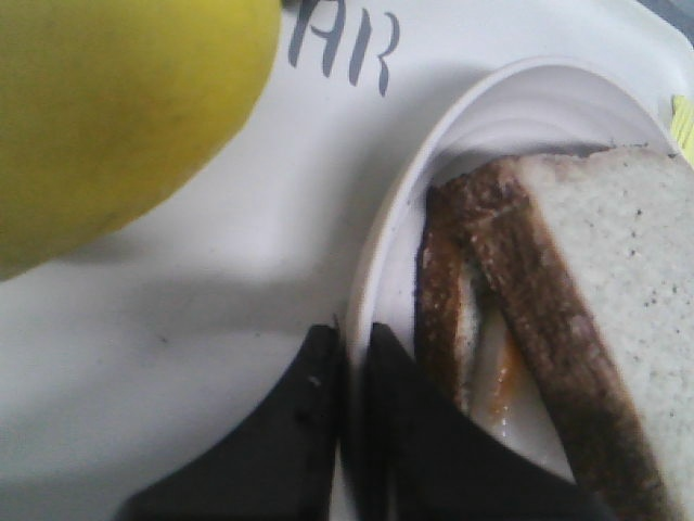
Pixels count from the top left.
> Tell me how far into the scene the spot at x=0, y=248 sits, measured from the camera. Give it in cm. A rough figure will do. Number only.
7
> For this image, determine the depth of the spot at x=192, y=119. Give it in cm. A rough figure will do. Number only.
8
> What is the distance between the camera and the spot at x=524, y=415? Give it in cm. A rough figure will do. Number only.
15
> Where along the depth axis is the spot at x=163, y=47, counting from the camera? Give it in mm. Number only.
69
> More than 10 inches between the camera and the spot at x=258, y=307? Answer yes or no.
No.
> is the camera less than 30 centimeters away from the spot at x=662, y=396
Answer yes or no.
Yes.
